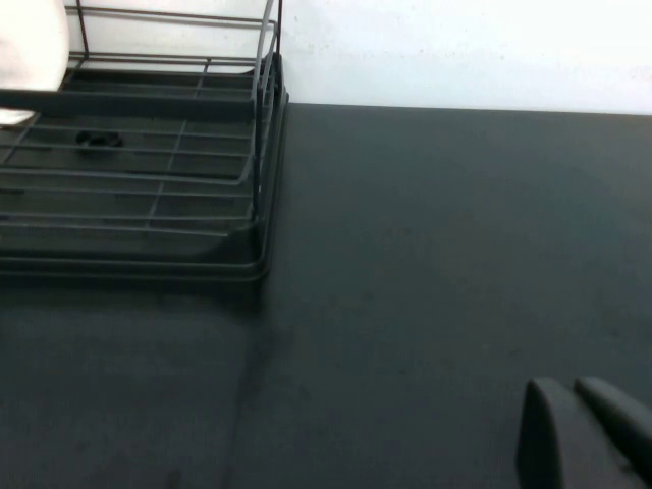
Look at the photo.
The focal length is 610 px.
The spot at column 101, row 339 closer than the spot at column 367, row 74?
yes
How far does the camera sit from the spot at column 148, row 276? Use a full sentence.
Along the camera's viewing axis, the spot at column 148, row 276 is 396 millimetres out.
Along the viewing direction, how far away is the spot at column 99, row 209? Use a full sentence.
In camera coordinates, the spot at column 99, row 209 has a depth of 434 millimetres.
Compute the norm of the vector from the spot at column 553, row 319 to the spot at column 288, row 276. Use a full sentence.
The vector from the spot at column 553, row 319 to the spot at column 288, row 276 has a length of 174 millimetres.
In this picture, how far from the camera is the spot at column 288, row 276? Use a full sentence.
In camera coordinates, the spot at column 288, row 276 has a depth of 406 millimetres.
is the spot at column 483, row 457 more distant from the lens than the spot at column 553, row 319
no
